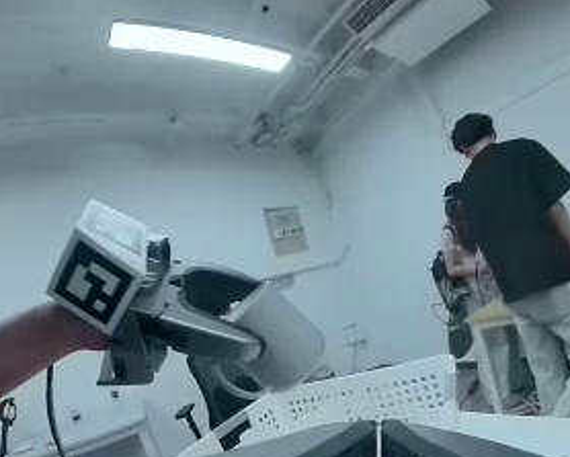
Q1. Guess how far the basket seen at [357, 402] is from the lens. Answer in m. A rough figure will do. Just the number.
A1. 0.5

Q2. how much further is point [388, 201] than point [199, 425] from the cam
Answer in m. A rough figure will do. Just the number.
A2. 0.6

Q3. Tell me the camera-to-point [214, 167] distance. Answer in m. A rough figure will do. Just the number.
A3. 3.4

